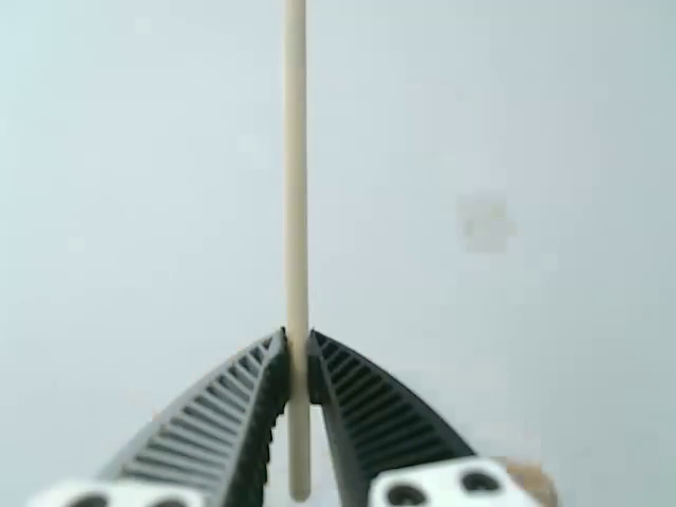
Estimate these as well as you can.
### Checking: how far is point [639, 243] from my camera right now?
It's 515 mm away.

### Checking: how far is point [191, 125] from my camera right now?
It's 511 mm away.

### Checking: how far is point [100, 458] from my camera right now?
It's 458 mm away.

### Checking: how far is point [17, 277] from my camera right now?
It's 485 mm away.

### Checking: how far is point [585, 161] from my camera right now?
It's 525 mm away.

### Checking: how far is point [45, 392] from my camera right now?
It's 467 mm away.

